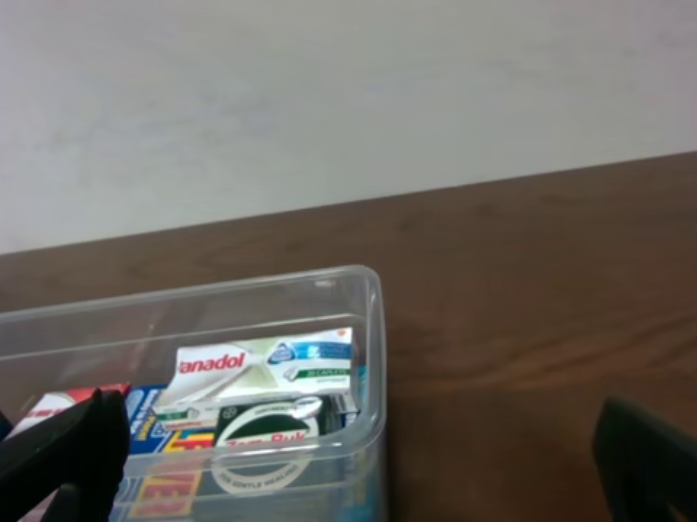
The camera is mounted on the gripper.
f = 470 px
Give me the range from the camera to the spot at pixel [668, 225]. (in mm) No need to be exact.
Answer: 438
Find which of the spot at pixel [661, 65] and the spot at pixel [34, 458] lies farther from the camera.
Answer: spot at pixel [661, 65]
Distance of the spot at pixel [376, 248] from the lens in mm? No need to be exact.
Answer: 505
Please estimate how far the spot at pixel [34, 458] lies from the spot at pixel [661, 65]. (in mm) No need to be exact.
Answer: 649
